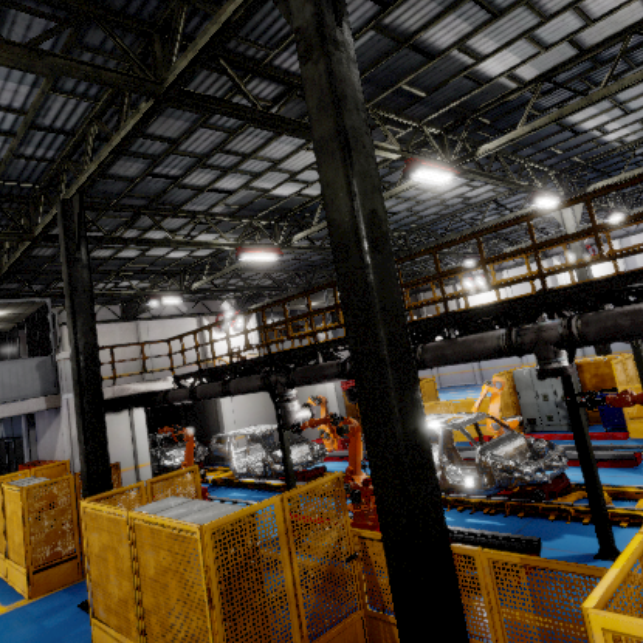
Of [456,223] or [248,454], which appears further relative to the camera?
[456,223]

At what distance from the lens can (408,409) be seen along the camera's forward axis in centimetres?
432

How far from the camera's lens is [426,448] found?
14.4 feet

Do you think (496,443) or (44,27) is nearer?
(44,27)

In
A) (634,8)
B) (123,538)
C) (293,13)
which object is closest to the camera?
(293,13)

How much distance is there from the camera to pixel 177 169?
42.0ft

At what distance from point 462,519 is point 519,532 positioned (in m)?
1.45

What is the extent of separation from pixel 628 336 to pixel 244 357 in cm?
2635

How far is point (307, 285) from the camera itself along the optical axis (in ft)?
94.1

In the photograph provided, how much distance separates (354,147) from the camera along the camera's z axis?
14.7 feet

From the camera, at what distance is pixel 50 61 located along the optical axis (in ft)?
21.1

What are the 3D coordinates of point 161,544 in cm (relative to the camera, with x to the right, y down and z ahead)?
(-192, 271, 655)

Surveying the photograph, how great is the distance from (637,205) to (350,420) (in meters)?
24.1

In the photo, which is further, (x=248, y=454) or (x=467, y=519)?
(x=248, y=454)

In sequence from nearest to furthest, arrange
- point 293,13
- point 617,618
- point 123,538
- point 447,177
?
point 617,618
point 293,13
point 123,538
point 447,177

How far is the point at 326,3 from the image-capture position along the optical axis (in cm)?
458

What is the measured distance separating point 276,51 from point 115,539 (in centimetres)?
803

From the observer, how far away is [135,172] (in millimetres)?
12646

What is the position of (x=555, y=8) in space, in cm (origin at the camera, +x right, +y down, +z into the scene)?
(423, -565, 818)

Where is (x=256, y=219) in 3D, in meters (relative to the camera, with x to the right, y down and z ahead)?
(-2.25, -3.69, 17.65)

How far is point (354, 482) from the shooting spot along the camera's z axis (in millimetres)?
10399

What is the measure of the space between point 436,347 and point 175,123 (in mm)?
7134

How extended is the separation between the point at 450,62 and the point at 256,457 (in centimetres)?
1464
